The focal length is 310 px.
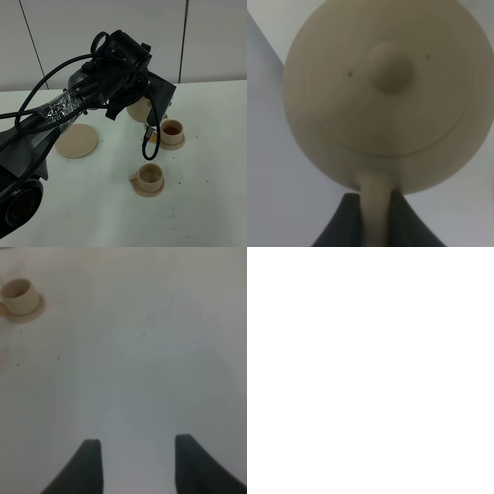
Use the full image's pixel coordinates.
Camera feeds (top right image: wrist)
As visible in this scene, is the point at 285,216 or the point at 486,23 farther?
the point at 285,216

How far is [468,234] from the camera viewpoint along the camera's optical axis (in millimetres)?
285

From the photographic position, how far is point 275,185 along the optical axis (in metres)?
0.296

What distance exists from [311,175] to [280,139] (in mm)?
48

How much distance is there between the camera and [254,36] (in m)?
0.272

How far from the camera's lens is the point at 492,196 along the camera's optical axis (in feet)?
0.845

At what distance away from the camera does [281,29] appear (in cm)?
26.1

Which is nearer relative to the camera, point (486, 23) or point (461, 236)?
point (486, 23)

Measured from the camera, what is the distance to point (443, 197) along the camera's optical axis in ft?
0.903

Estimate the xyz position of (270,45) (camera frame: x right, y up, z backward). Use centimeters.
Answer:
(-8.9, 6.9, -27.7)

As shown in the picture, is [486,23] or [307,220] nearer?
[486,23]

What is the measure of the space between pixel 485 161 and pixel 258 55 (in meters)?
0.209

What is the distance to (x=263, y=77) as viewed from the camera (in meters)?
0.279

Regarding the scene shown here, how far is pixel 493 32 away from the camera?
0.199 m

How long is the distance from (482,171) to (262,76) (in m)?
0.203

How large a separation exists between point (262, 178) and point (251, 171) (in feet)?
0.038

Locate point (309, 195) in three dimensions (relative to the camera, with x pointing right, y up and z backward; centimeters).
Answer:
(-6.0, -7.2, -31.0)

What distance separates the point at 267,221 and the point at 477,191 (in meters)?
0.193

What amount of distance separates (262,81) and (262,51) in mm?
26

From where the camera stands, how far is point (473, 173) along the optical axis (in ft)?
0.835

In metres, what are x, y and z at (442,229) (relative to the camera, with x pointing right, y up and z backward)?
(0.067, -0.099, -0.295)
